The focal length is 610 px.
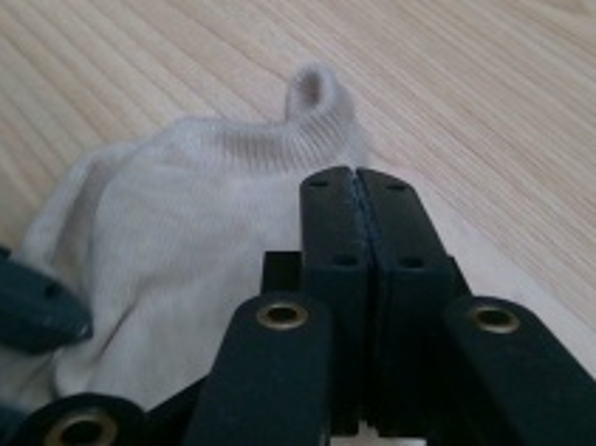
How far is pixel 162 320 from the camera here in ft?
0.336

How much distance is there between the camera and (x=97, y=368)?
0.102m

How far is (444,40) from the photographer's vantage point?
18.3cm

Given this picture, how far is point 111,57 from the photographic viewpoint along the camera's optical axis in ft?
0.553

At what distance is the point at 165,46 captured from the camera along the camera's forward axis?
6.77 inches

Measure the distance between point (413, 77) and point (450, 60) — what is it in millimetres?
14

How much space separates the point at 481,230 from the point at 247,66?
7.8 centimetres

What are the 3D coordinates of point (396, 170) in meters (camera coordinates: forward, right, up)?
(0.161, 0.026, 0.014)

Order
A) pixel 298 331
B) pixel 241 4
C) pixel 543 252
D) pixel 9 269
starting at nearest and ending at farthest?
pixel 298 331 < pixel 9 269 < pixel 543 252 < pixel 241 4

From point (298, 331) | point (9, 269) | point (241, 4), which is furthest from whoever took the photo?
point (241, 4)

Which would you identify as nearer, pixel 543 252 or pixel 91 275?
pixel 91 275

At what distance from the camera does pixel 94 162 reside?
0.118 meters

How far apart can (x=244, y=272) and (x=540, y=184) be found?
0.094m

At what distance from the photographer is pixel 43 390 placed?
0.115 meters

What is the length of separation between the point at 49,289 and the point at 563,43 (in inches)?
6.48

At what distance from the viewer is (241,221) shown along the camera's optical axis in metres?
0.113

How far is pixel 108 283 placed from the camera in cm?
10.3

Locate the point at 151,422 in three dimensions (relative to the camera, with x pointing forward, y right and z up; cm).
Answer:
(6.2, -1.5, -2.0)

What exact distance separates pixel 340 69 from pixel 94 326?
105mm

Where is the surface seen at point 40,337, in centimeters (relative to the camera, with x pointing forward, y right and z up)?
(9.9, -4.1, -1.8)

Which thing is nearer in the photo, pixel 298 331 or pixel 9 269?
pixel 298 331

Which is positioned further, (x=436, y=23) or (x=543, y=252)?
(x=436, y=23)

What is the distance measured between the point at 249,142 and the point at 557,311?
3.33 inches
